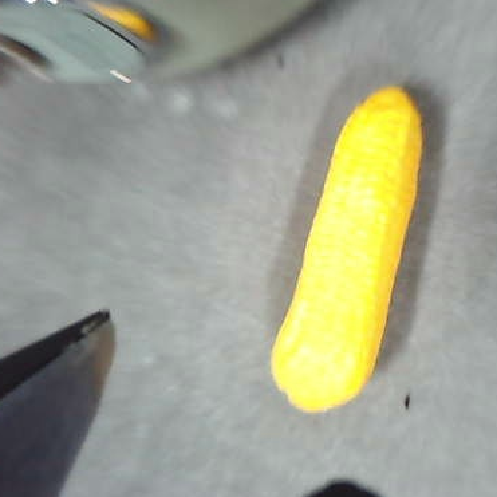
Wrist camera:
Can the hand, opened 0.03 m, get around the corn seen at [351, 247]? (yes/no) no
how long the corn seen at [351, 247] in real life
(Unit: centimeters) roughly 14.0 cm
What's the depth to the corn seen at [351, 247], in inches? roughly 9.5 in
